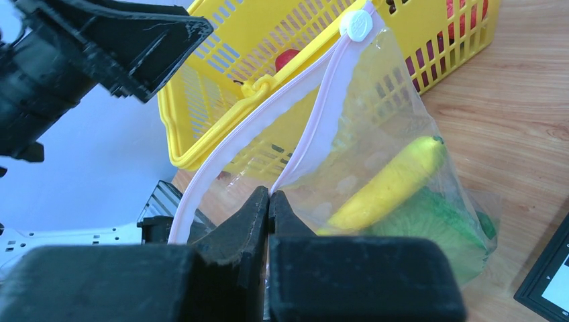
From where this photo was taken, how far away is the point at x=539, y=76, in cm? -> roughly 36.3 centimetres
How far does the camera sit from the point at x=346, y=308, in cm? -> roughly 2.9 centimetres
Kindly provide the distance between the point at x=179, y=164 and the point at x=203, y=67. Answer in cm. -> roughly 29.9 centimetres
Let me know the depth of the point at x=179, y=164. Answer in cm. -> roughly 33.4 centimetres
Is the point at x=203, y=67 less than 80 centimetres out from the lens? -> yep
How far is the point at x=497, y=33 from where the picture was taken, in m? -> roughly 0.413 metres
